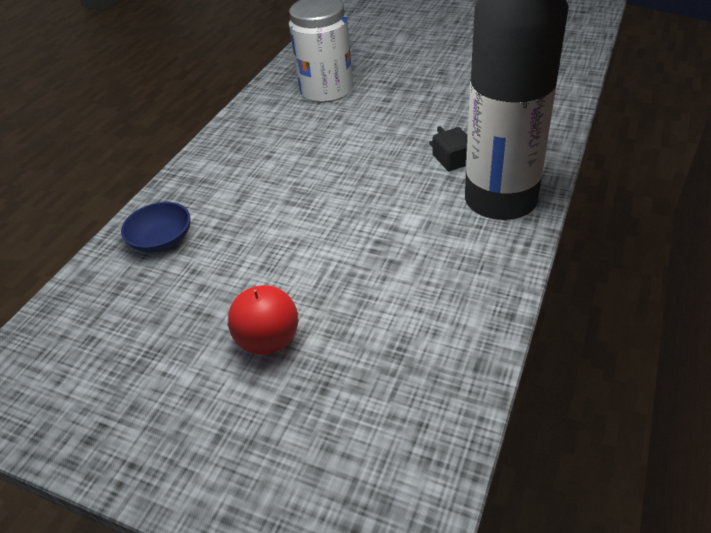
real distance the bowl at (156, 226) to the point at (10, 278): 114.5 centimetres
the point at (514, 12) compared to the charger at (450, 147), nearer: the point at (514, 12)
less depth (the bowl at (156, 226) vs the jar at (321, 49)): the bowl
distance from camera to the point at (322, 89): 93.8 centimetres
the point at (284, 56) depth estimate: 108.0 centimetres
